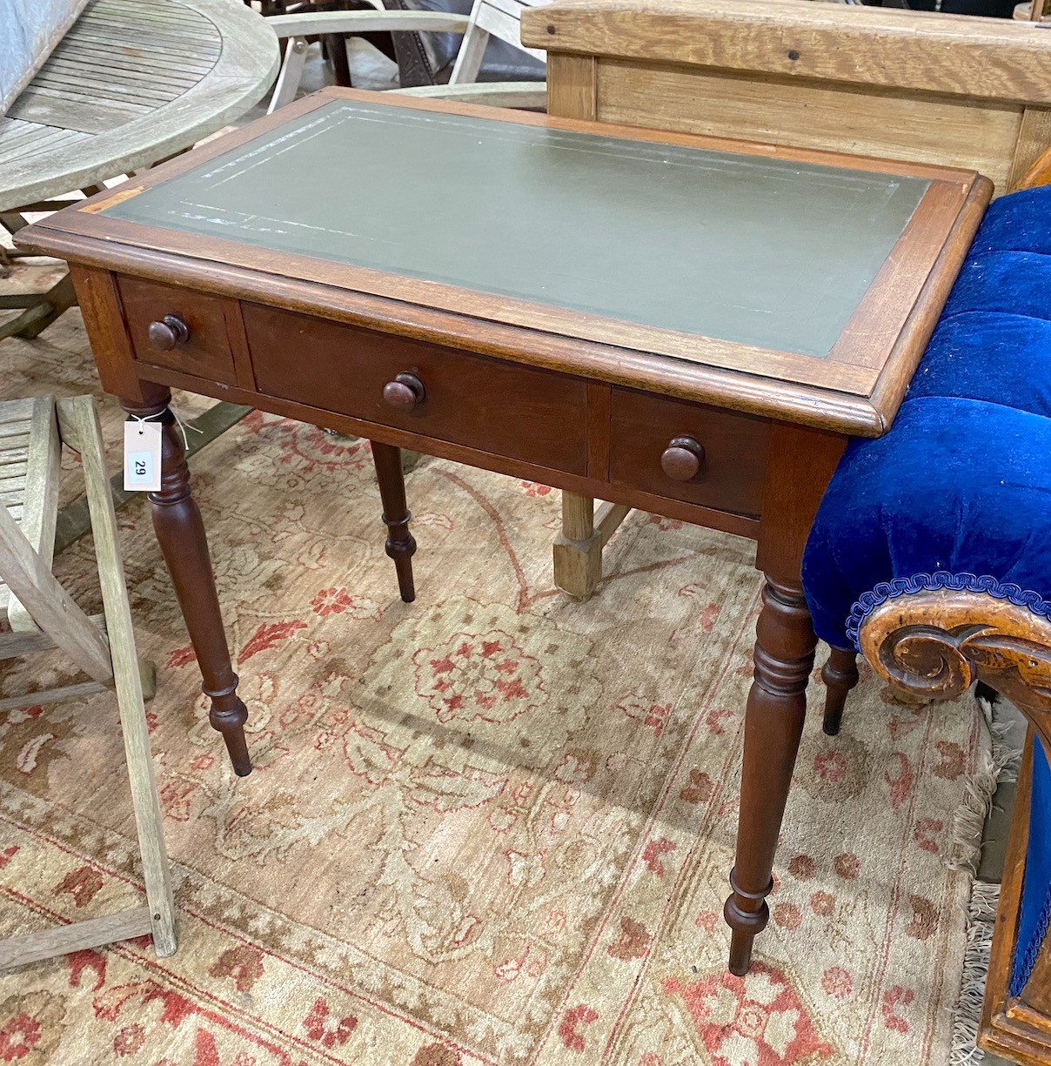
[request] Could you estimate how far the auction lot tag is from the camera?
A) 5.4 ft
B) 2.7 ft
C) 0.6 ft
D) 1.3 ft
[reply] A
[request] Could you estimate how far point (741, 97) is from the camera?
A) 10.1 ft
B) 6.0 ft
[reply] B
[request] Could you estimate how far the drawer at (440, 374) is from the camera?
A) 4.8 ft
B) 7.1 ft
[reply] A
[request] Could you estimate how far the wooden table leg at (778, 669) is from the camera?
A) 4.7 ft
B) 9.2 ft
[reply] A
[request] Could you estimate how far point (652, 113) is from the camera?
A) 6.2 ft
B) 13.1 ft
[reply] A
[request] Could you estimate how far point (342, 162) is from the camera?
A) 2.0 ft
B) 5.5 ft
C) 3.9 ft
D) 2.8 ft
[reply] B
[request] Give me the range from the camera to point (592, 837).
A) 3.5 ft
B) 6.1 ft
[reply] B
